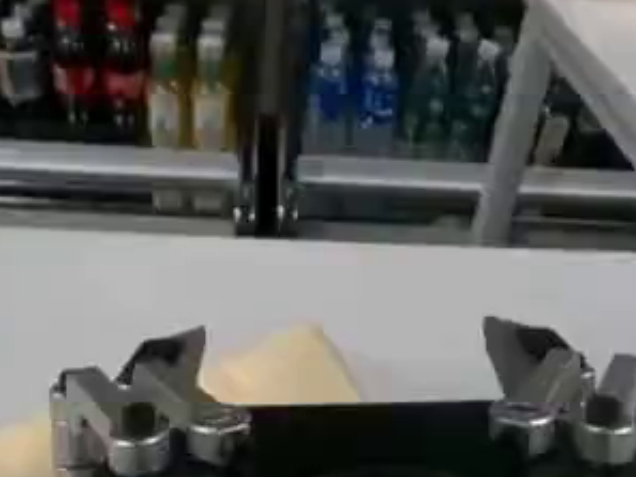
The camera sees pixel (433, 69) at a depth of 42.4 inches.
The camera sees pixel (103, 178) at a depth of 43.8 inches.
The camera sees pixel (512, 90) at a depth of 35.5 inches.
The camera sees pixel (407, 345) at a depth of 11.8 inches.
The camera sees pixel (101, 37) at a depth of 41.8 inches.
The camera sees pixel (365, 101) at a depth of 43.2 inches.
